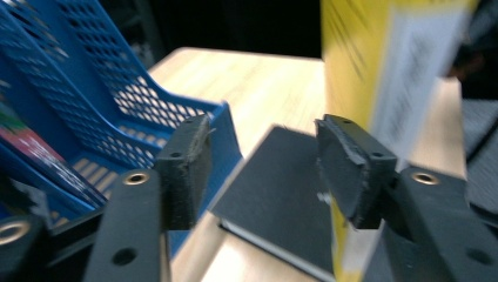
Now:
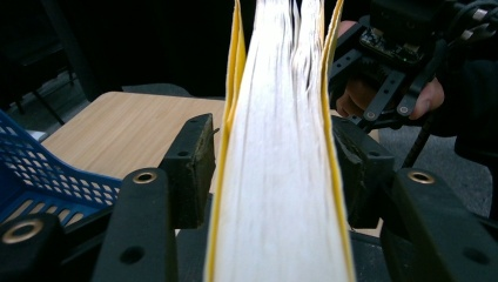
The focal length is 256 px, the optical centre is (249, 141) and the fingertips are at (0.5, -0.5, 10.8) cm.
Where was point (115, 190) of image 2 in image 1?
[206, 113]
